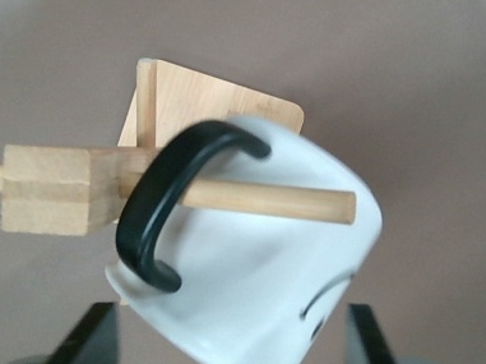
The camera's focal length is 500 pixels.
> Side of the wooden rack at column 54, row 184 with respect to the end effector: left or right?
a. right b. left
b
> my fingertips and the cup at column 259, row 286: how far apart?
a. 0.053 metres b. 0.016 metres c. 0.098 metres d. 0.029 metres
d
